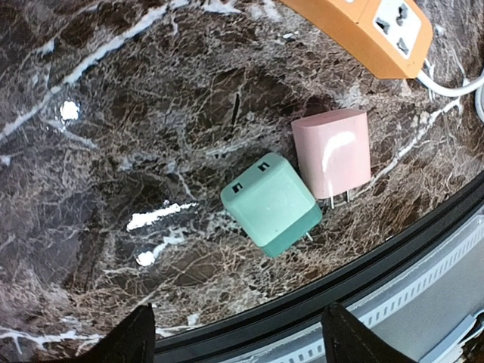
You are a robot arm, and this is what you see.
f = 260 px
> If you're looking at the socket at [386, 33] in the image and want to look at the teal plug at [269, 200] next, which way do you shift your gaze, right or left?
left
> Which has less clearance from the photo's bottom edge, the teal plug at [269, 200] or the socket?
the teal plug
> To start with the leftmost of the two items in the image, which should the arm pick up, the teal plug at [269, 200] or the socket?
the teal plug
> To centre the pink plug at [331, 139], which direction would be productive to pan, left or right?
right
